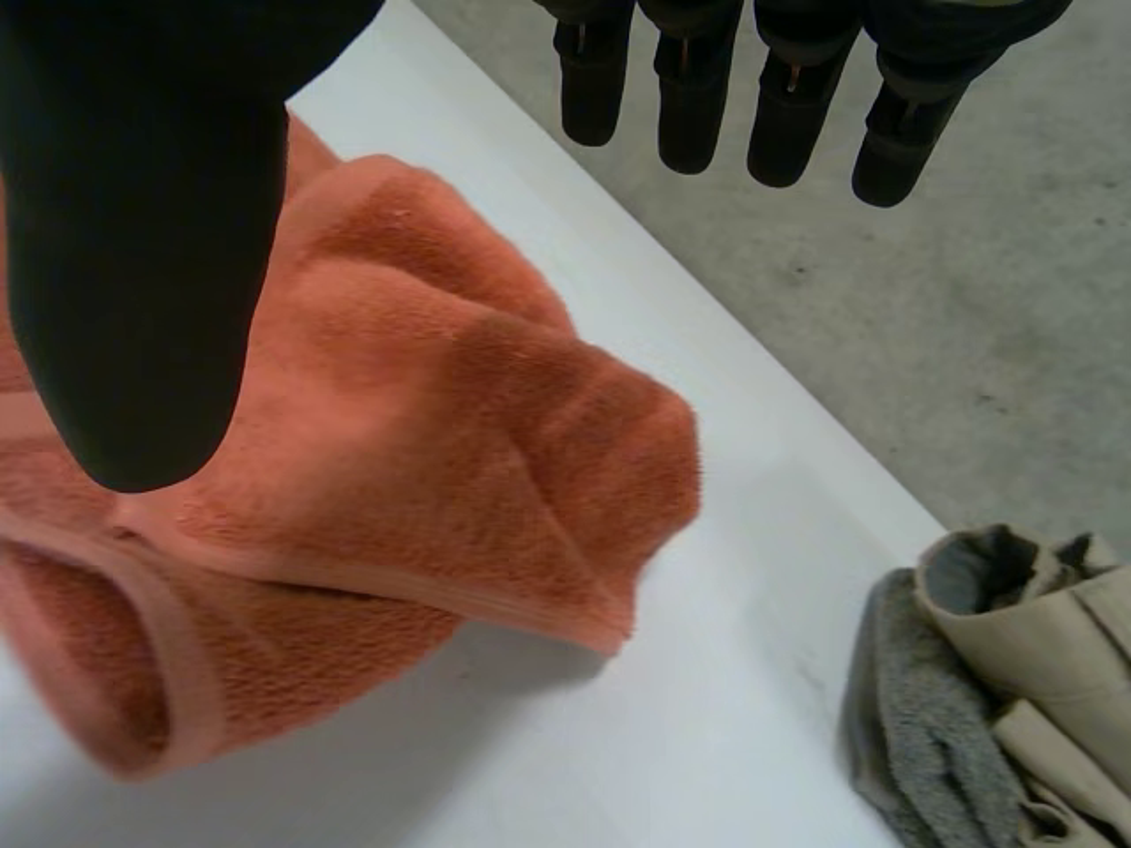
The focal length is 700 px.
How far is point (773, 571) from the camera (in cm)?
39.2
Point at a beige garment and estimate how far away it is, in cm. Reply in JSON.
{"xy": [1027, 734], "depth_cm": 26.3}
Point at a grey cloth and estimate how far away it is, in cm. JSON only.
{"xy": [928, 764], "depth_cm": 27.4}
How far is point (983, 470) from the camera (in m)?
0.630
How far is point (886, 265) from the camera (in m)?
0.635
